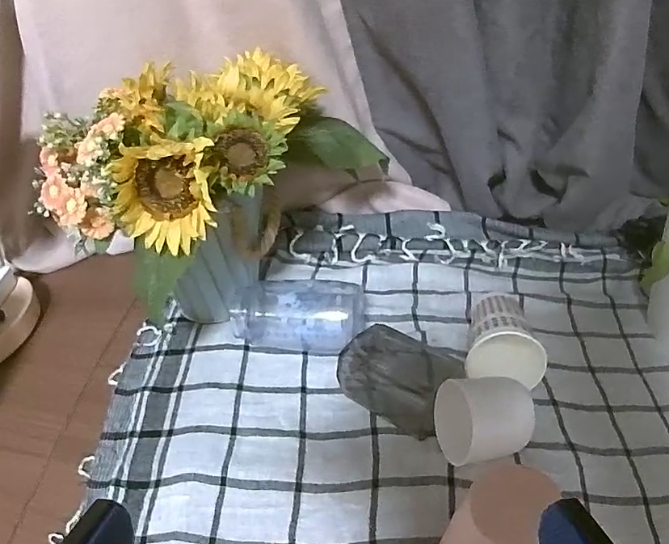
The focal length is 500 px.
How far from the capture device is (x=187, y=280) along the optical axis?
1.623 feet

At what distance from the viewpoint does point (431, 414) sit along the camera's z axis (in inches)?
15.33

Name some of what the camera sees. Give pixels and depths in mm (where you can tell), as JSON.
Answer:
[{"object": "white cup", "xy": [484, 421], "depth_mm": 341}, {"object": "patterned paper cup", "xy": [502, 340], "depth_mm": 410}, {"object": "sunflower vase", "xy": [212, 267], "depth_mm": 484}, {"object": "dark grey glass", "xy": [393, 381]}, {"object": "clear bluish cup", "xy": [300, 314]}, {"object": "checked cloth", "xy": [275, 542], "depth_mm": 325}]

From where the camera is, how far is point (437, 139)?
609 millimetres

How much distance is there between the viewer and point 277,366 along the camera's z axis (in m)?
0.48

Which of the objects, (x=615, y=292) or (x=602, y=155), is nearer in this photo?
(x=602, y=155)

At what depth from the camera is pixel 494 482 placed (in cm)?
25.0

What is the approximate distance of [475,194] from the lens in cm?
60.9

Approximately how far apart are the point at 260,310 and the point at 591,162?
0.40 metres

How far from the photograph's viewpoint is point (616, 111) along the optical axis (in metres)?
0.46

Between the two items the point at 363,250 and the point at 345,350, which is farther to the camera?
the point at 363,250

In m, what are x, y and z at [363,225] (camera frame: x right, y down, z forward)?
(0.036, -0.060, 0.637)

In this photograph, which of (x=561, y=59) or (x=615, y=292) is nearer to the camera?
(x=561, y=59)

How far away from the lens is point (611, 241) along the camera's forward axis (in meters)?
0.60

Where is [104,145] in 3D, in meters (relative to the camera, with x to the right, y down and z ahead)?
(-0.178, -0.105, 0.355)

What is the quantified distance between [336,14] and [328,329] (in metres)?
0.38

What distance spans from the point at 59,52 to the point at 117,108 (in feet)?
0.68

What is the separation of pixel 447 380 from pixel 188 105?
30.9 cm
